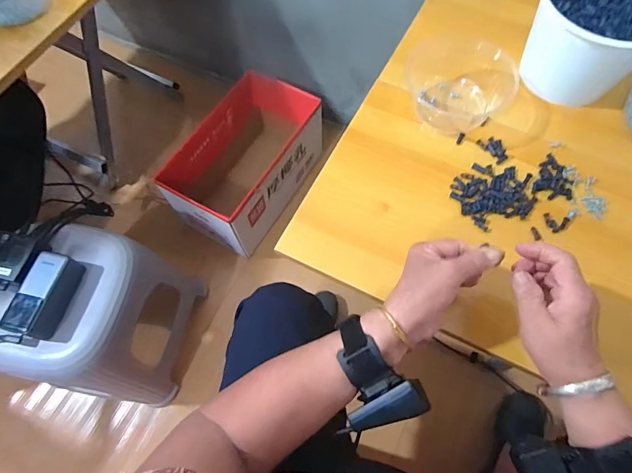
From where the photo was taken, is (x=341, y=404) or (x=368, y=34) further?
(x=368, y=34)

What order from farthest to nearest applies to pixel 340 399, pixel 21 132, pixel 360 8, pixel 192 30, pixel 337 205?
1. pixel 192 30
2. pixel 360 8
3. pixel 21 132
4. pixel 337 205
5. pixel 340 399

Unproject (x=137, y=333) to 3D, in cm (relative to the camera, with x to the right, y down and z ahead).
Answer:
(-33.0, 18.2, 72.4)

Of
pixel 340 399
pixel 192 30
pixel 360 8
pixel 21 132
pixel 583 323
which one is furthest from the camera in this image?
pixel 192 30

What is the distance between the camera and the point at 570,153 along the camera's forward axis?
1.579 feet

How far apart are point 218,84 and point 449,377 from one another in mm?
968

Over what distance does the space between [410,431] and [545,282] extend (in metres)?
0.549

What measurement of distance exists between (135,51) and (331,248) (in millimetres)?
1169

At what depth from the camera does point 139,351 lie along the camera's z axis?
2.328 ft

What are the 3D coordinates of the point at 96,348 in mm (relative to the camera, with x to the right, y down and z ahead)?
(-337, 175, 601)

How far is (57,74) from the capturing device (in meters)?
1.215

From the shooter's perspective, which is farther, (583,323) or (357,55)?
(357,55)

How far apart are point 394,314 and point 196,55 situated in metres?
1.019

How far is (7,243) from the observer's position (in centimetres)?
62.5

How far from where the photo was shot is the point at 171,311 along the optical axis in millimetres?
788

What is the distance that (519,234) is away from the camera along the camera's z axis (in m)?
0.436

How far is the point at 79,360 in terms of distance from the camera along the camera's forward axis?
0.583 m

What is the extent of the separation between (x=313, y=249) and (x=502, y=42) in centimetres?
39.3

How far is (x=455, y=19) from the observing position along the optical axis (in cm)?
55.4

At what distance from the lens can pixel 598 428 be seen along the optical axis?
0.906 ft

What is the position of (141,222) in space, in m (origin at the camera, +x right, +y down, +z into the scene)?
(-0.452, -0.033, 1.023)

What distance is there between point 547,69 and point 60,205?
100.9 cm

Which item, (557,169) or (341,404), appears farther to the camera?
(557,169)
